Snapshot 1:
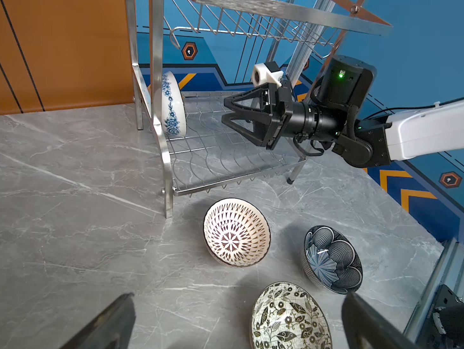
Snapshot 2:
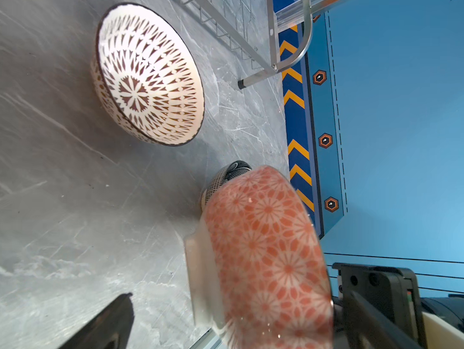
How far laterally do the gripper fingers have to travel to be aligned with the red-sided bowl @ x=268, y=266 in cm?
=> right: 1.3 centimetres
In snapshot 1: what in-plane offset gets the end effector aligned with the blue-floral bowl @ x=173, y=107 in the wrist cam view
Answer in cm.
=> left: 12.0 centimetres / up: 2.6 centimetres
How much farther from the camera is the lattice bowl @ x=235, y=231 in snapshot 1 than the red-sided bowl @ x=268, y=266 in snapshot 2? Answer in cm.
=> 29.6 centimetres
